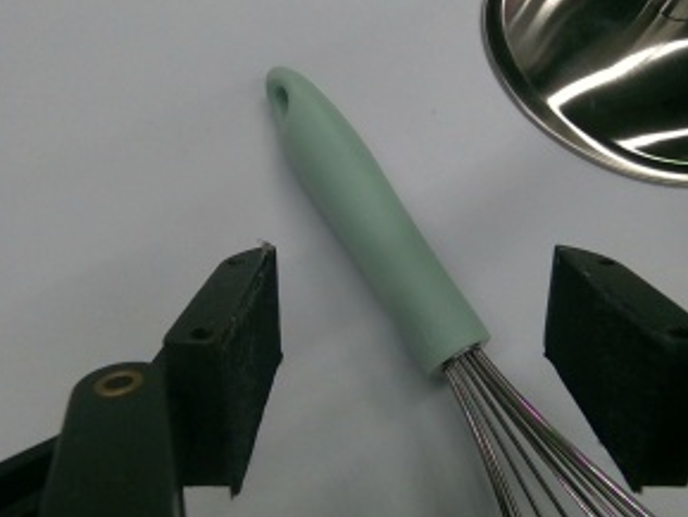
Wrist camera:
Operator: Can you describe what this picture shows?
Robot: A whisk with a pale green handle lies on a white surface between two black gripper jaws, with part of a shiny metal object at the top right.
Operator: Is the spot at pixel column 86, row 53 farther from the camera than the mint-green handle at column 379, row 239, or is it the other way around?
Robot: The spot at pixel column 86, row 53.
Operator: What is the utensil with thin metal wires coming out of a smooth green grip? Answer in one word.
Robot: Whisk
Operator: Which object, the spot at pixel column 601, row 194 or the spot at pixel column 384, row 506, has more distance to the camera?
Robot: The spot at pixel column 601, row 194.
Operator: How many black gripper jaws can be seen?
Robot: Two
